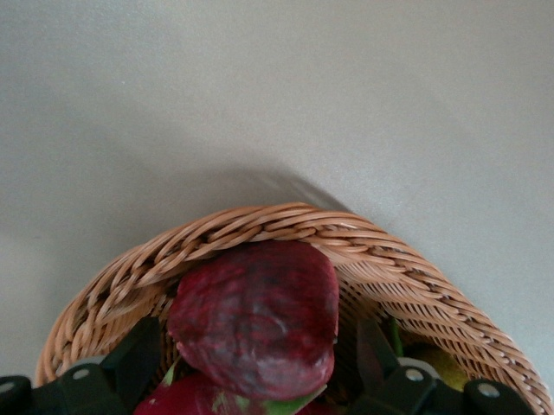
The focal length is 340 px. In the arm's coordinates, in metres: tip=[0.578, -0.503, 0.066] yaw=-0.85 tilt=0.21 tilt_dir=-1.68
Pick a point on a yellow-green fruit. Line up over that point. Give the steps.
Yellow-green fruit: pixel (434, 354)
Where the gripper would land: (258, 337)
Offset right in the image: about 0.122 m
Offset up in the image: about -0.053 m
Image right, in the arm's axes = (cos(yaw), sin(yaw)) = (cos(-0.85), sin(-0.85)) = (0.660, -0.751)
Image up, in the arm's axes = (-sin(yaw), cos(yaw)) = (0.751, 0.660)
Move = offset right * image right + offset up * image up = 0.122 * (0.660, -0.751) + (-0.053) * (0.751, 0.660) = (0.041, -0.127) m
Target = tip + move = (0.578, -0.503) + (0.041, -0.127) = (0.619, -0.630) m
Distance to move = sqrt(0.041^2 + (-0.127)^2) = 0.133 m
Lined up before moving (within 0.02 m)? 0.133 >= 0.02, so no
